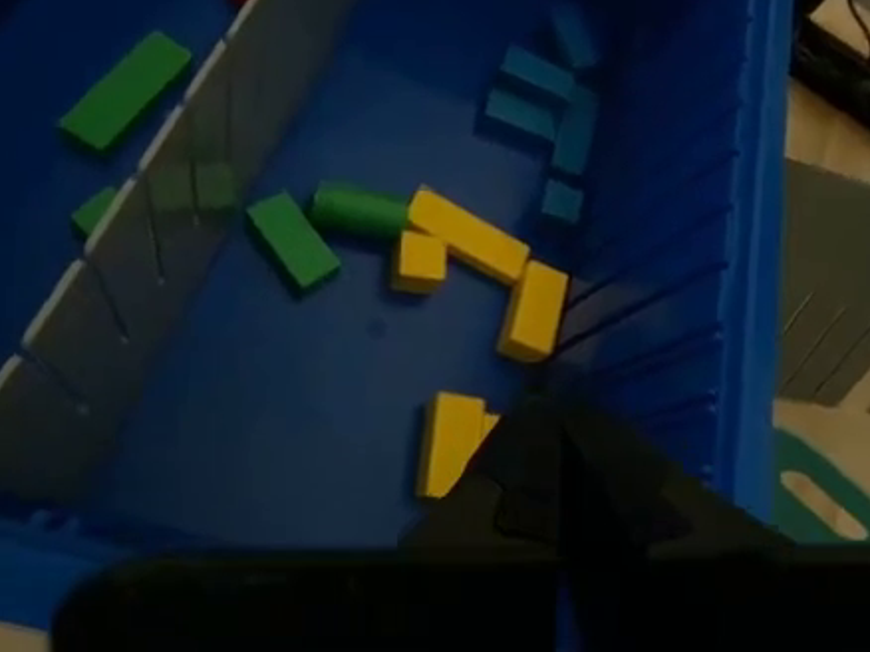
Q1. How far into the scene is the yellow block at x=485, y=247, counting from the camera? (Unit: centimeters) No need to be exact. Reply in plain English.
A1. Seen from the camera, the yellow block at x=485, y=247 lies at a depth of 44 centimetres.

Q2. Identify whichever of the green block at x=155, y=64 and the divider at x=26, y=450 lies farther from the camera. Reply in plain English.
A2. Of the pair the green block at x=155, y=64 and the divider at x=26, y=450, the one farther out is the green block.

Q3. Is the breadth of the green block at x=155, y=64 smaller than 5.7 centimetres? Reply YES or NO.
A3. YES.

